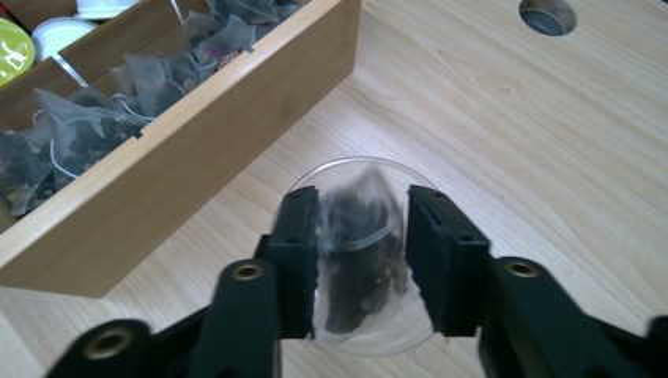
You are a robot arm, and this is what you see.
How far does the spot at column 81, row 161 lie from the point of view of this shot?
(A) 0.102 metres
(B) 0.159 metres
B
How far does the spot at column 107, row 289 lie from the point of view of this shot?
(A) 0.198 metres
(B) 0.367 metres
A
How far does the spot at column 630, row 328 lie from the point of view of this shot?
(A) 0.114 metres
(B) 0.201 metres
B
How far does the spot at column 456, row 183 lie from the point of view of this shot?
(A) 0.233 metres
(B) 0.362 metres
A
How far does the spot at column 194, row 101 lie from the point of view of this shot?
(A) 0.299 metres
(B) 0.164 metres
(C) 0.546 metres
B
